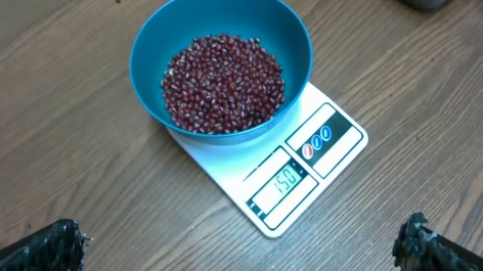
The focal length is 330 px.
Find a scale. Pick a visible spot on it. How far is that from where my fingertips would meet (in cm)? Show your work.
Where the fingertips would meet: pixel (240, 239), depth ≈ 9.5 cm
Scale: pixel (273, 171), depth ≈ 33.6 cm
Ahead = object depth - fingertip depth = 33.6 - 9.5 = 24.1 cm
Right of the fingertips ≈ 3.1 cm
Down from the fingertips ≈ 1.6 cm
Total distance = sqrt(ahead^2 + right^2 + down^2) = sqrt(24.1^2 + 3.1^2 + 1.6^2) = 24.4 cm
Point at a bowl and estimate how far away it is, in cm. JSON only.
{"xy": [234, 9], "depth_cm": 35.5}
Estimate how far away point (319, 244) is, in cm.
32.2
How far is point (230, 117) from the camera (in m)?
0.33
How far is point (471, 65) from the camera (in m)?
0.40
